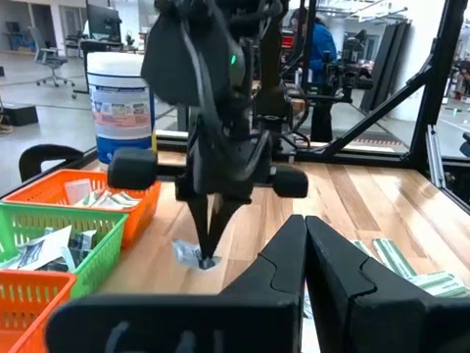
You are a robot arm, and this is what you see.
Aim at the orange basket at 13,298 image vertical direction = down
the green basket at 4,226 left or right of hand = left
the orange basket at 13,298 left-right offset = left by 232 millimetres
range to the orange basket at 13,298 = 261 millimetres
